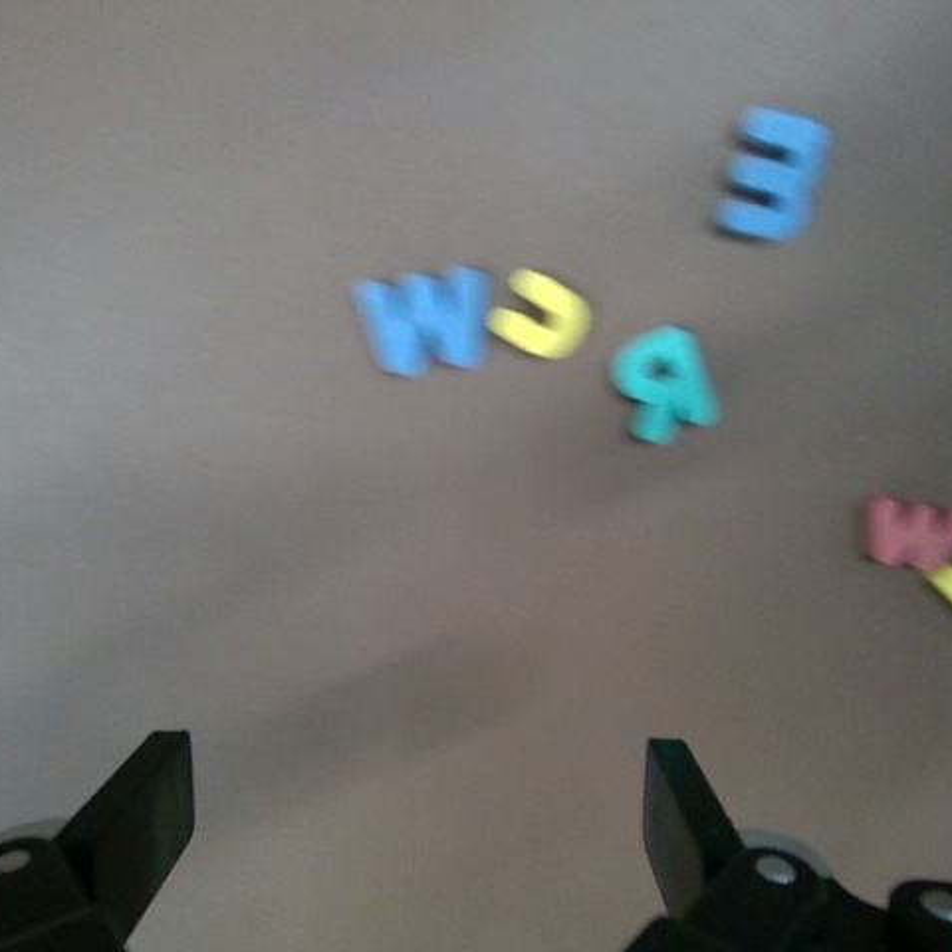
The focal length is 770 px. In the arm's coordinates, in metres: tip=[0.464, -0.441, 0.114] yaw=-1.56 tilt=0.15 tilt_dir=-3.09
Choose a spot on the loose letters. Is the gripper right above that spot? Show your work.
Loose letters: at (641, 377)
Going straight down, the gripper lands at: (438, 573)
Gap right in the picture ≈ 0.071 m
Gap up in the picture ≈ 0.072 m
Picture right, in the arm's axes = (cos(yaw), sin(yaw)) = (cos(-1.56), sin(-1.56)) = (0.011, -1.000)
Picture up, in the arm's axes = (-sin(yaw), cos(yaw)) = (1.000, 0.011)
Move = gap right × picture right + gap up × picture up = 0.071 × (0.011, -1.000) + 0.072 × (1.000, 0.011) = (0.073, -0.070) m
Target = tip + move = (0.464, -0.441) + (0.073, -0.070) = (0.537, -0.511) m
Distance to move = √(0.073² + (-0.070)²) = 0.101 m
Lined up (within 0.02 m)? 0.101 ≥ 0.02, so no
